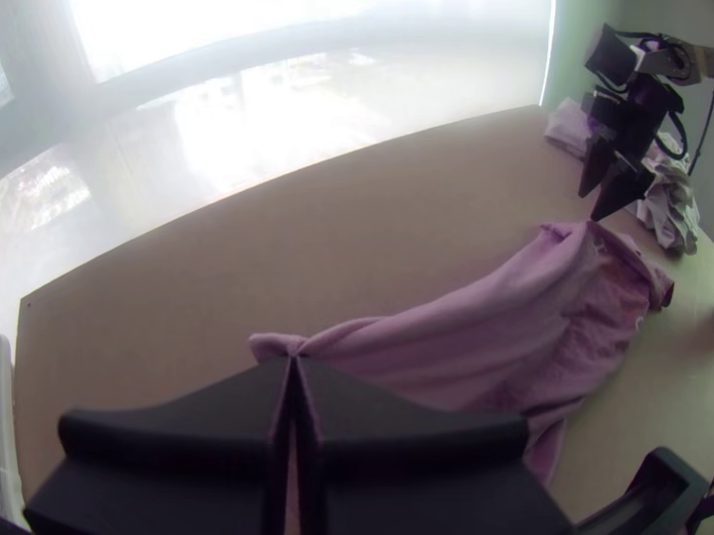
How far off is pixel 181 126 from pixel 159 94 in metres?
0.071

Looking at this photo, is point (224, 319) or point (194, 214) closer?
point (224, 319)

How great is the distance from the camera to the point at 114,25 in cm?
30.2

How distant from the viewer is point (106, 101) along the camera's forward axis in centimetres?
36.8

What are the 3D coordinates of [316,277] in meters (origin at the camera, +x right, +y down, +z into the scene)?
(-0.043, 0.011, 0.363)

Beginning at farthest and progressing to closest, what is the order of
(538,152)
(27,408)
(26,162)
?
(538,152)
(26,162)
(27,408)

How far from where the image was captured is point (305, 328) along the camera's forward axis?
0.321 meters

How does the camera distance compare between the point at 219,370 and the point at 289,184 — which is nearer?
the point at 219,370

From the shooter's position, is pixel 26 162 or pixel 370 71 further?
pixel 370 71

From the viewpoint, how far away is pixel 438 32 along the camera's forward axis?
0.629m

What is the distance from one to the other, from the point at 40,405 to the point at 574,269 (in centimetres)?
61.5

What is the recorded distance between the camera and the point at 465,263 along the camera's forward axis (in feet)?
1.254

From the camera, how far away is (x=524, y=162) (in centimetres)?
54.5

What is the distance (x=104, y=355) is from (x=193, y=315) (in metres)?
0.114

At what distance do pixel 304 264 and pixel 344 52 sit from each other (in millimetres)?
441

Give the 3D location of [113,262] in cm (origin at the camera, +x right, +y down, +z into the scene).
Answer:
(-32.3, -0.9, 37.4)

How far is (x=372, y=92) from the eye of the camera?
0.645 meters

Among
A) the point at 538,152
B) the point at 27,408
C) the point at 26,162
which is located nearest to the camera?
the point at 27,408

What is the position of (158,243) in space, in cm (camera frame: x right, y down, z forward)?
(-26.1, -3.4, 39.8)

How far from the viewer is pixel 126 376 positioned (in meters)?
0.270

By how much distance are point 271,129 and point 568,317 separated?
0.551m

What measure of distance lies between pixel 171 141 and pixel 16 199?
0.976 feet

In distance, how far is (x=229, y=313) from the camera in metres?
0.329
